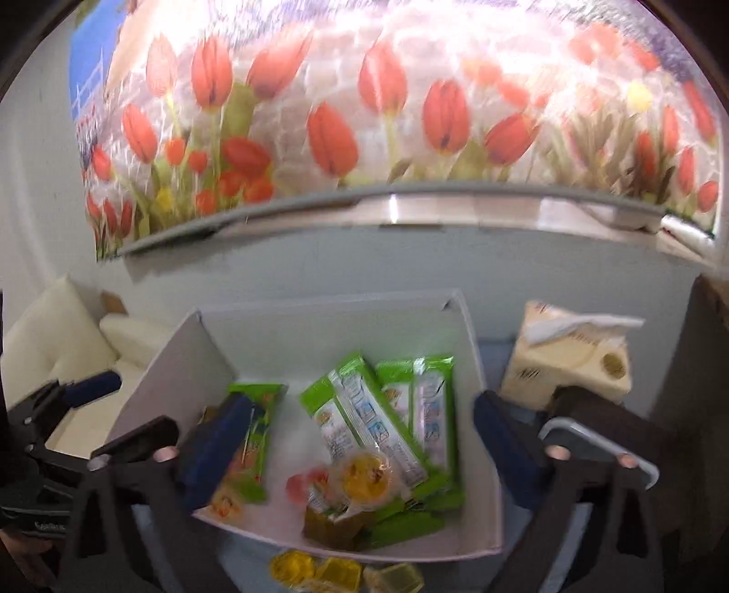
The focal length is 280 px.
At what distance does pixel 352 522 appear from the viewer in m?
0.169

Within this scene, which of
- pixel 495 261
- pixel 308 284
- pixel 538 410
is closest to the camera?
pixel 538 410

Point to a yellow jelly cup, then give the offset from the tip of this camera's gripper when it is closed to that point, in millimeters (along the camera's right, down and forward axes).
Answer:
(364, 477), offset (3, 85, 56)

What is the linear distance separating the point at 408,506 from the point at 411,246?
31.9 centimetres

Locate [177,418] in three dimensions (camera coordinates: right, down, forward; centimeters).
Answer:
(-19.5, 11.1, 24.0)

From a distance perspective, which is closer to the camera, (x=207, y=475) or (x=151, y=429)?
(x=207, y=475)

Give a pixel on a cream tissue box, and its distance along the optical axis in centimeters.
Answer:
(570, 360), 19.8 centimeters

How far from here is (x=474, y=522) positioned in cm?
13.4

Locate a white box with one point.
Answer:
[410,328]

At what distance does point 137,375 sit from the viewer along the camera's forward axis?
0.766 m

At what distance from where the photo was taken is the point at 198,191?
0.374 m

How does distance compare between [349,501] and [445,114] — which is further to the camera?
[445,114]

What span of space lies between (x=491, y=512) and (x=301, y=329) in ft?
0.759

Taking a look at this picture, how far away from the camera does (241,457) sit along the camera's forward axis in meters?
0.237

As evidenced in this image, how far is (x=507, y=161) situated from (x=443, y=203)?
145 mm

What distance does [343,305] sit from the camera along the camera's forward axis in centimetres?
25.7

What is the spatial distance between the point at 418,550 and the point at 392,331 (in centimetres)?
20.2

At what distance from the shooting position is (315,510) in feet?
0.579

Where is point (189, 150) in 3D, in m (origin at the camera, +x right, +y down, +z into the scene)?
(-0.272, -0.263, 0.330)

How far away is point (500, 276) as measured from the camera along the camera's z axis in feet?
1.188
